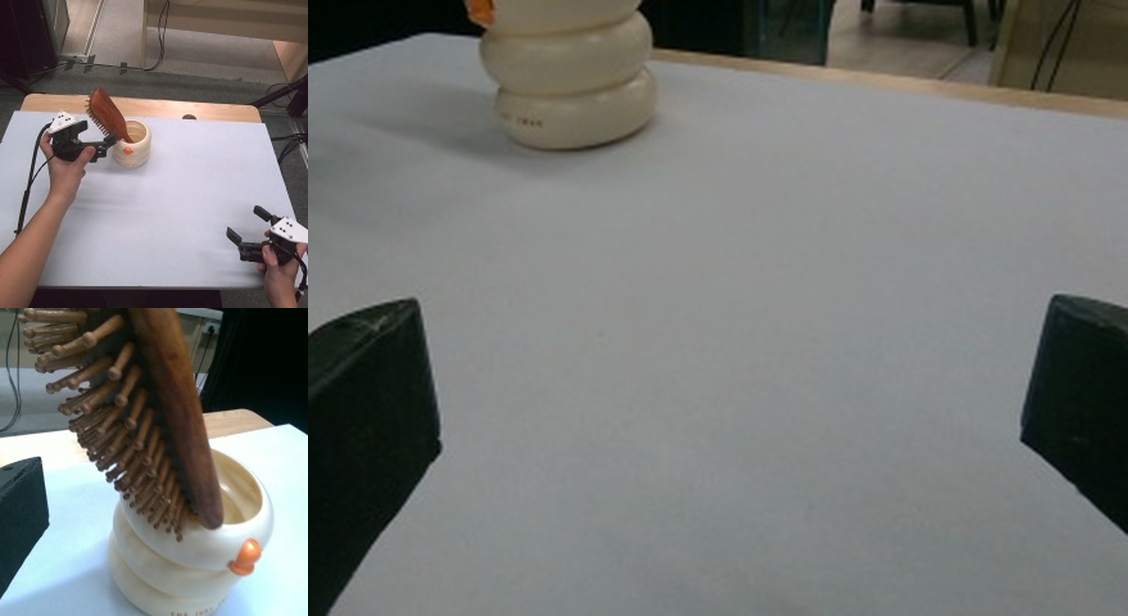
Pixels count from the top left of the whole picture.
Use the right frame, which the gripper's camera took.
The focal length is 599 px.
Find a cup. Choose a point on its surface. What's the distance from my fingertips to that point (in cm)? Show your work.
Where the fingertips would meet: pixel (733, 376), depth ≈ 11.2 cm
Cup: pixel (571, 75), depth ≈ 33.0 cm
Ahead = object depth - fingertip depth = 33.0 - 11.2 = 21.8 cm
Right of the fingertips ≈ -7.3 cm
Down from the fingertips ≈ -15.0 cm
Total distance = sqrt(ahead^2 + right^2 + down^2) = sqrt(21.8^2 + (-7.3)^2 + (-15.0)^2) = 27.5 cm
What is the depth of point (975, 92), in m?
0.450
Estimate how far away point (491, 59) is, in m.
0.338
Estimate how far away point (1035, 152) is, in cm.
31.9
